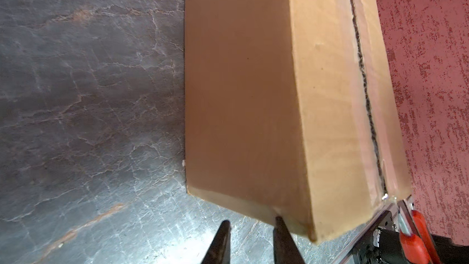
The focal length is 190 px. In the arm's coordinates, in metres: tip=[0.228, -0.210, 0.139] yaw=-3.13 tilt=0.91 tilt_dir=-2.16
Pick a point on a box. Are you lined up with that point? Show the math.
Box: pixel (296, 149)
Going straight down, the gripper lands at: (175, 200)
Error right in the image ≈ 0.003 m
Error up in the image ≈ 0.036 m
Image right, in the arm's axes = (cos(yaw), sin(yaw)) = (cos(-3.13), sin(-3.13)) = (-1.000, -0.012)
Image up, in the arm's axes = (-sin(yaw), cos(yaw)) = (0.012, -1.000)
Move = error right × image right + error up × image up = 0.003 × (-1.000, -0.012) + 0.036 × (0.012, -1.000) = (-0.003, -0.036) m
Target = tip + move = (0.228, -0.210) + (-0.003, -0.036) = (0.225, -0.246) m
Distance to move = √((-0.003)² + (-0.036)²) = 0.036 m
Lined up (within 0.02 m)? 0.036 ≥ 0.02, so no
